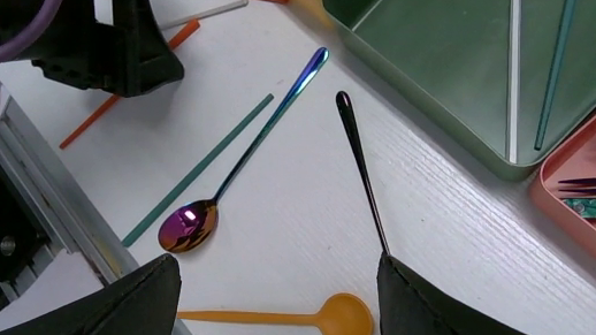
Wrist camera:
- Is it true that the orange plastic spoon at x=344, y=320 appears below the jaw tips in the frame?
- Yes.
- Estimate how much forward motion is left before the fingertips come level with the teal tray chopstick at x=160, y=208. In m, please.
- Still 0.174 m.
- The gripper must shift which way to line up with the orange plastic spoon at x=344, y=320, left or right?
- Pretty sure it's right.
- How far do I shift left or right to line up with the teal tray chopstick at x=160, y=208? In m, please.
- Around 0.116 m to the left.
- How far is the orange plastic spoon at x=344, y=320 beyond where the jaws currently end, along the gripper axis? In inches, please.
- The orange plastic spoon at x=344, y=320: 2.5 in.
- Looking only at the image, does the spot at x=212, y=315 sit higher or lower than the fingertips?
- The spot at x=212, y=315 is lower in the image.
